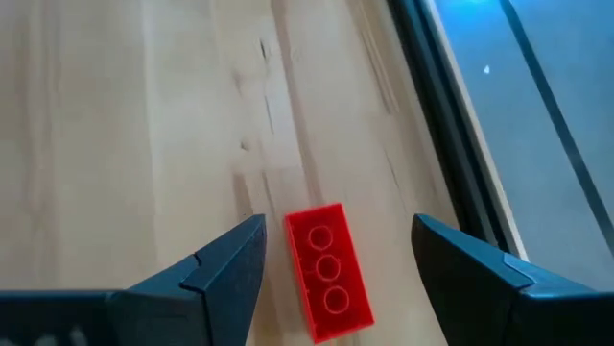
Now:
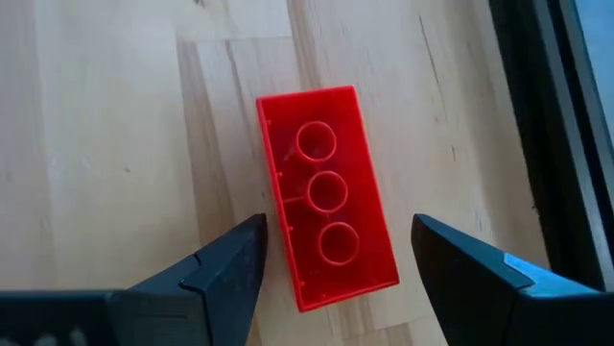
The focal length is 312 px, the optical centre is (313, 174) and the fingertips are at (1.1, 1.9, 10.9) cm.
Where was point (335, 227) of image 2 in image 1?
[334, 290]
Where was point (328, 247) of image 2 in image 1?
[330, 303]
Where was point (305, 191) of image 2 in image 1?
[315, 267]
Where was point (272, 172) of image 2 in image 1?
[295, 256]
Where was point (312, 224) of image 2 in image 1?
[320, 288]
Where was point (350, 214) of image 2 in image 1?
[343, 281]
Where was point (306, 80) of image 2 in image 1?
[312, 193]
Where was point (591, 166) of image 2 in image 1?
[494, 229]
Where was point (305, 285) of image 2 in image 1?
[317, 326]
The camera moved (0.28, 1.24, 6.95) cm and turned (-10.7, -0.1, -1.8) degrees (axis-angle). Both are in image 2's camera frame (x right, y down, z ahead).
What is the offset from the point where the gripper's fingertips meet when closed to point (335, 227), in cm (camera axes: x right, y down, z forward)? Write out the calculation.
Same point in image 1: (334, 290)
Lens distortion: small
Without the rotation = (334, 290) rotated by (10.7, 0.1, 1.8) degrees = (331, 228)
Shift in x = 331 - 335 = -4 px, too small to triangulate
Depth ≈ 9.4 cm
Right of the camera = (x - centre x) × depth / focal length = (335 - 313) × 9.4 / 312 = 0.7 cm
Down from the camera = (y - centre y) × depth / focal length = (227 - 174) × 9.4 / 312 = 1.6 cm
Offset = (right, down, depth) - fingertips = (0.7, 1.6, 9.4) - (1.1, 1.9, 10.9) = (-0.4, -0.3, -1.5) cm
Is that point where the fingertips would close? yes
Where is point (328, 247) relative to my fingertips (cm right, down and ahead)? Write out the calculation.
Same point in image 1: (330, 303)
Lens distortion: small
Without the rotation = (330, 303) rotated by (10.7, 0.1, 1.8) degrees = (327, 239)
Shift in y = 239 - 247 = -8 px, too small to triangulate
Depth ≈ 9.3 cm
Right of the camera = (x - centre x) × depth / focal length = (328 - 313) × 9.3 / 312 = 0.4 cm
Down from the camera = (y - centre y) × depth / focal length = (247 - 174) × 9.3 / 312 = 2.2 cm
Offset = (right, down, depth) - fingertips = (0.4, 2.2, 9.3) - (1.1, 1.9, 10.9) = (-0.7, 0.3, -1.6) cm
Is that point where the fingertips would close? yes
